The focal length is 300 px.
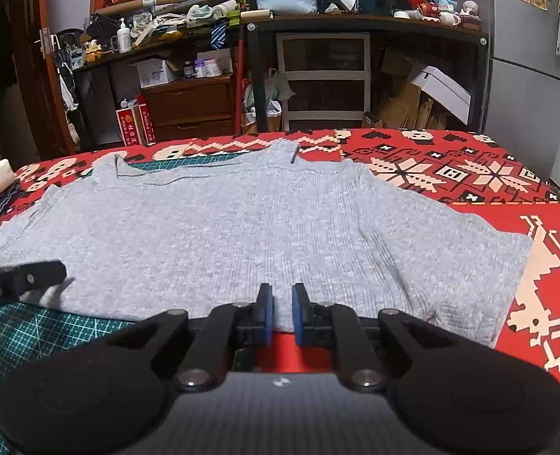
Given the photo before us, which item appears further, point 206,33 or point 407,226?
point 206,33

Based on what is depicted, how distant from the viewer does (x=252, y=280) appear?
0.18 m

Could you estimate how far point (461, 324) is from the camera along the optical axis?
0.418 ft

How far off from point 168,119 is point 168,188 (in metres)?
1.29

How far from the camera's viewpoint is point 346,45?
3.985ft

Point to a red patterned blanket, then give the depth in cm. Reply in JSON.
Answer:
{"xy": [469, 173], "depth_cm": 29.2}

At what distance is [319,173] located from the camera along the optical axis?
0.29 meters

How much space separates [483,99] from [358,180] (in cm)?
113.4

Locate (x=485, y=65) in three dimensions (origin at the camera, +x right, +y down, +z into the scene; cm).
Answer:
(83.7, -65.0, 84.0)

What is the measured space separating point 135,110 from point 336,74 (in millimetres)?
1127

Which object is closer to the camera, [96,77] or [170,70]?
[170,70]

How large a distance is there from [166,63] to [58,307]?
56.76 inches

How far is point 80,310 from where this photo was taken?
0.17m

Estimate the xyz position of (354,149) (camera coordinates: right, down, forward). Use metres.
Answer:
(0.096, -0.101, 0.365)

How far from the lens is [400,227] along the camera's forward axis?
21.7cm

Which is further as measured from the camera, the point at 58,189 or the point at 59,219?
the point at 58,189

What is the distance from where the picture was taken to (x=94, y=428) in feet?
0.11

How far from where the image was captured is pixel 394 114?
3.910 ft

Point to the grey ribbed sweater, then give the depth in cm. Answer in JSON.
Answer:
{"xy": [227, 232], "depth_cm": 22.3}

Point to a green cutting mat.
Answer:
(16, 332)
